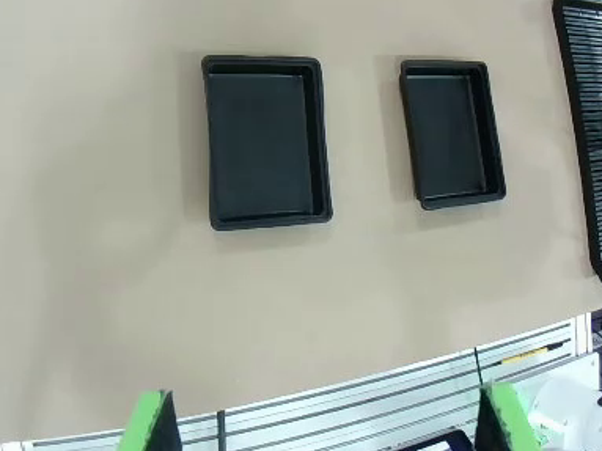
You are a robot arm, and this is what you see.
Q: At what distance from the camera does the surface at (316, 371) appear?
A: Approx. 66.2cm.
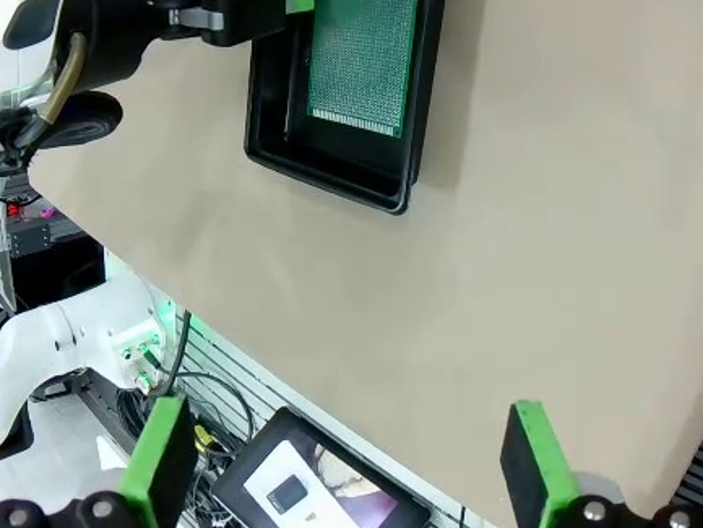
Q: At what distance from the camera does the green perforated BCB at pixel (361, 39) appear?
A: Approx. 34.8cm.
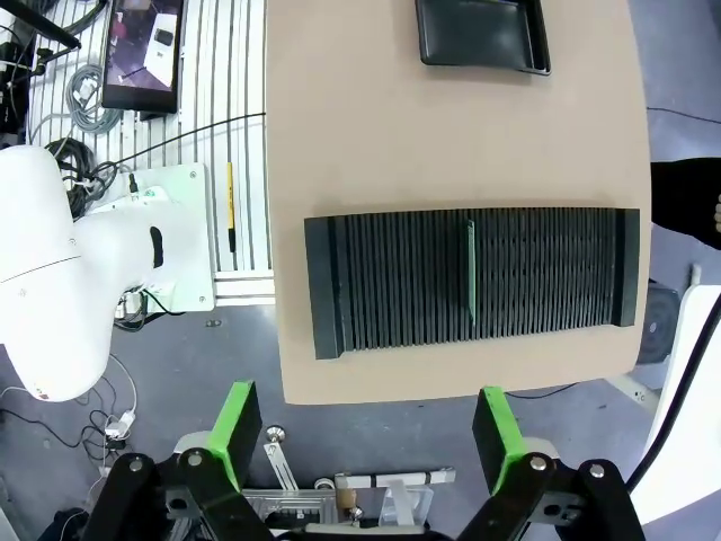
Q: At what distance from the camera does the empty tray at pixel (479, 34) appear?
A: Approx. 47.8cm.
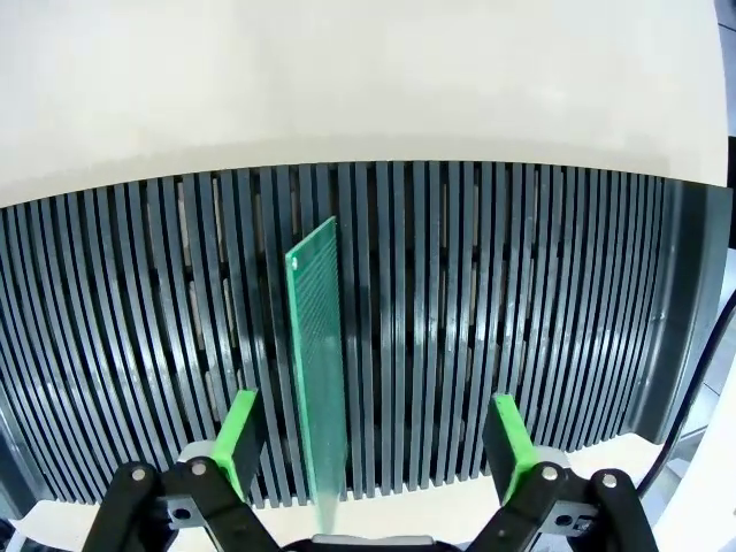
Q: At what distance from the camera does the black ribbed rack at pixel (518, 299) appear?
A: Approx. 19.7cm.
